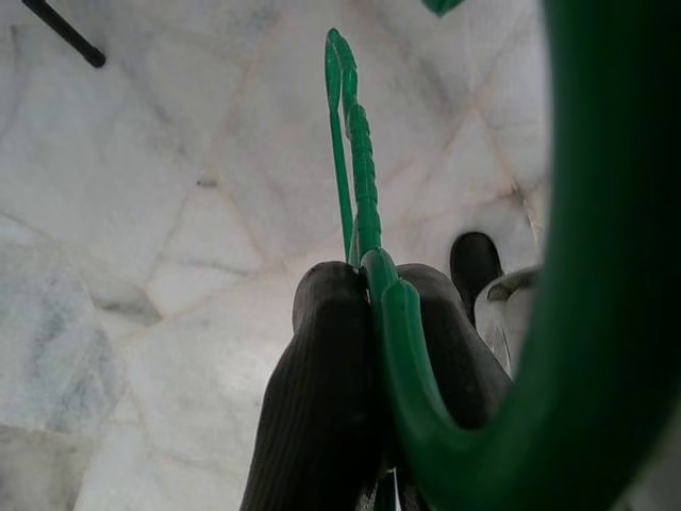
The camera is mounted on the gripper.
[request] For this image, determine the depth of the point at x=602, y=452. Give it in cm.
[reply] 6.4 centimetres, roughly.
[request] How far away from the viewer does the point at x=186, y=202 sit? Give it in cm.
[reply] It's roughly 66.9 centimetres from the lens.
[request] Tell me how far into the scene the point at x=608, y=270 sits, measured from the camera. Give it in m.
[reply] 0.069 metres or so.
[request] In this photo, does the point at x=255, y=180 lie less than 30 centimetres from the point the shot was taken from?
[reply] no
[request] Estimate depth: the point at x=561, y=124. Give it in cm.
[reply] It's 9.2 centimetres away.
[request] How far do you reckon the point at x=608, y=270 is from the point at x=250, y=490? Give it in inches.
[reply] It's about 2.5 inches.
